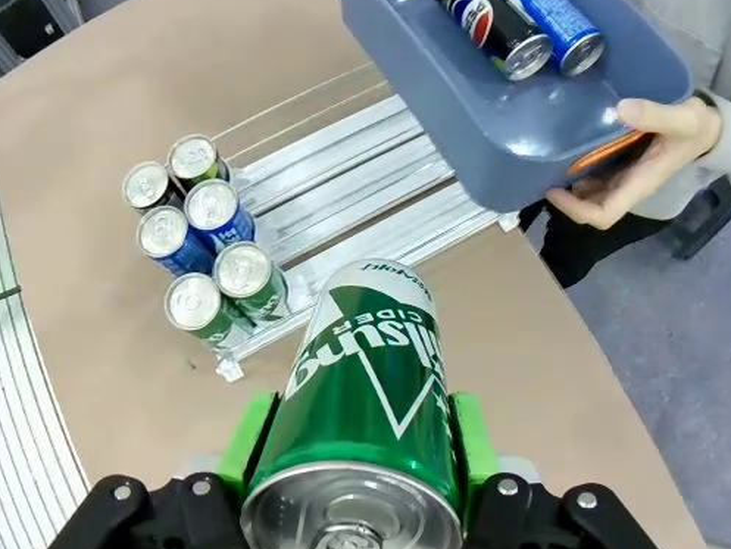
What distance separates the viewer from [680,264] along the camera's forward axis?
1518 millimetres

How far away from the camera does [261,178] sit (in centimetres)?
63.5

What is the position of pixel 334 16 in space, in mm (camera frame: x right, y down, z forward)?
(-44, -380, 721)

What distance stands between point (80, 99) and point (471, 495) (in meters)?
0.812

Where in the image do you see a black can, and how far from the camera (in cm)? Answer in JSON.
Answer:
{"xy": [489, 15], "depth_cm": 39.3}

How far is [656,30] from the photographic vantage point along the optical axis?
1.122ft

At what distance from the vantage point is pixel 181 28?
729 mm

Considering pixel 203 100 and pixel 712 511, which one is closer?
pixel 203 100

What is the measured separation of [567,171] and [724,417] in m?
1.530

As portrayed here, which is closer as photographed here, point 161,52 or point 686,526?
point 686,526

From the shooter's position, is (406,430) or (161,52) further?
(161,52)

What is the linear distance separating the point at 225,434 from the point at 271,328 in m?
0.129

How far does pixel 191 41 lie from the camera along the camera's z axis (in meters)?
0.719

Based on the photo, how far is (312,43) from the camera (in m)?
0.705

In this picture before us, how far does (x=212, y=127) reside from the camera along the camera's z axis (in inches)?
26.36

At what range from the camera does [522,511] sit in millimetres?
96

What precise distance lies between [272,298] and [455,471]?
0.392m

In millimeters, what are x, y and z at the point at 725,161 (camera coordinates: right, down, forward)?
(276, -86, 334)

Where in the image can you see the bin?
(471, 100)
